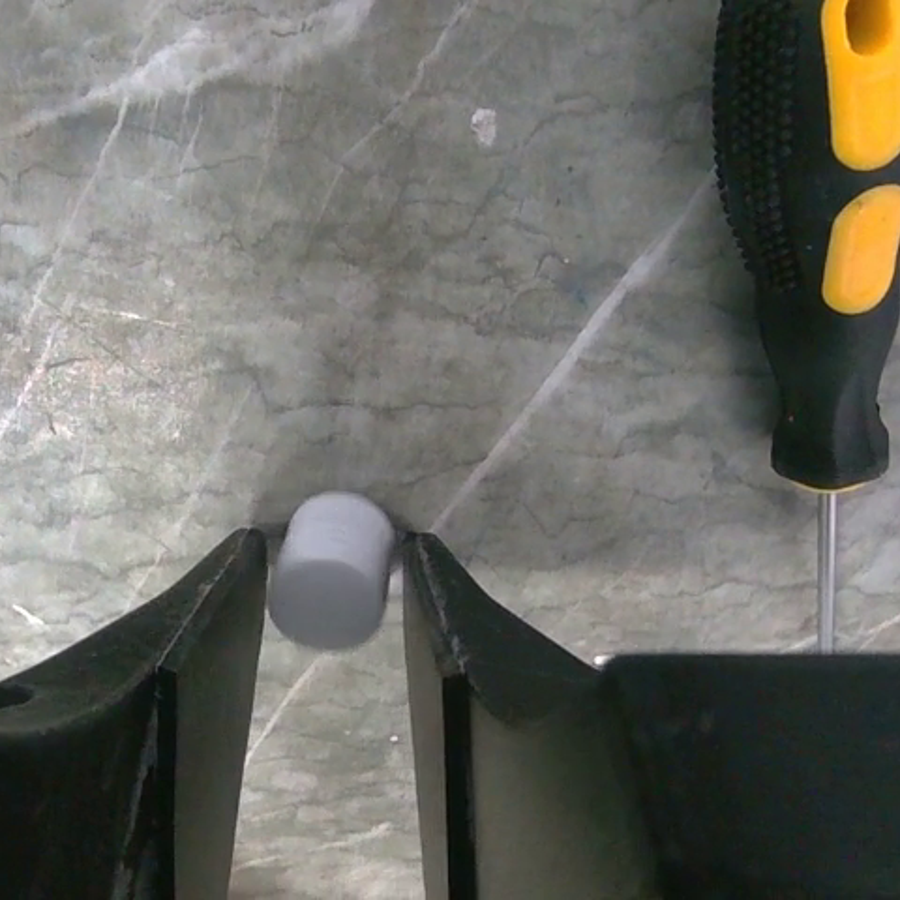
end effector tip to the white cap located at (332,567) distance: 1.6 centimeters
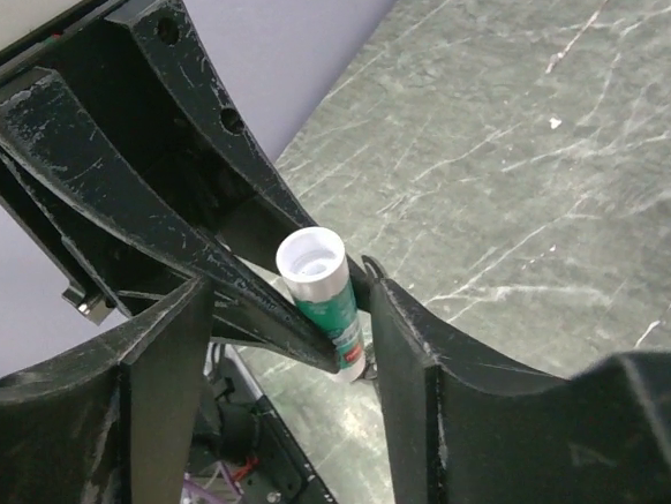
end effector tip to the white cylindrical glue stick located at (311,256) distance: 1.1 centimeters
